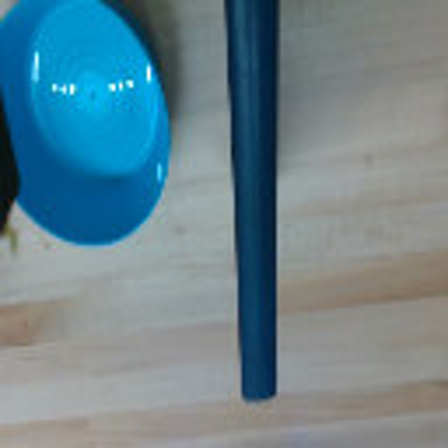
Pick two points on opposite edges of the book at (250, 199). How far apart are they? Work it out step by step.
Physical size ≈ 1.6 cm
Edges: (236, 199), (274, 199)
Size in the image = 274 − 236 = 38 px
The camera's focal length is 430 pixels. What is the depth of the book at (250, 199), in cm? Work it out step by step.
Distance = focal length × physical size / size in the image = 430 × 1.6 / 38 = 18.1 cm
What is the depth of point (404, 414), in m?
0.423
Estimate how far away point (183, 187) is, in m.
0.330
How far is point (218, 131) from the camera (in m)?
0.311
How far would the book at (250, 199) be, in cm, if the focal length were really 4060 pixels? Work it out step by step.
Distance = focal length × physical size / size in the image = 4060 × 1.6 / 38 = 170.9 cm
